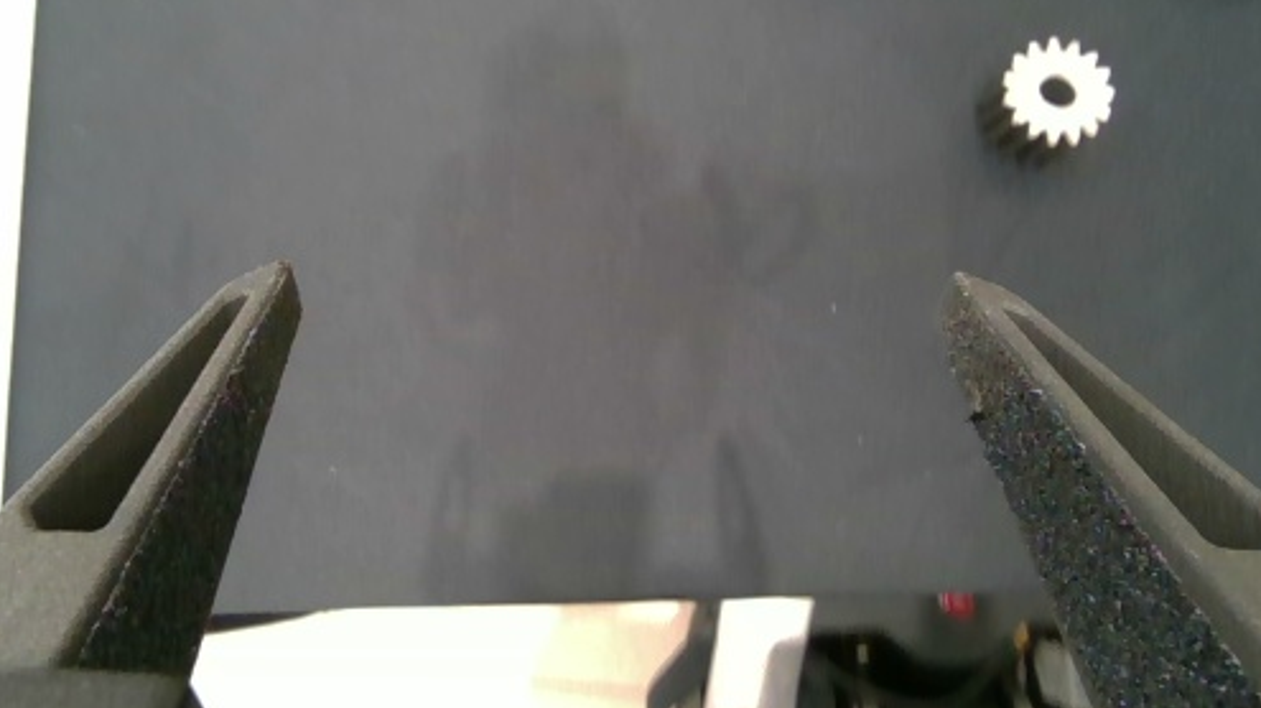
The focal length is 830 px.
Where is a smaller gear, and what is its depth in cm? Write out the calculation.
Position in the image: (1045, 113)
Edge pixels: (1007, 72), (1095, 133)
Size in the image = √((1095 − 1007)² + (133 − 72)²) = 107 px
Real size ≈ 4.2 cm
Distance = focal length × real size / size in the image = 830 × 4.2 / 107 = 32.6 cm
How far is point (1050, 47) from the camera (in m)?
0.33
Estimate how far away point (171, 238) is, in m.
0.36
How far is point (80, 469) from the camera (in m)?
0.08
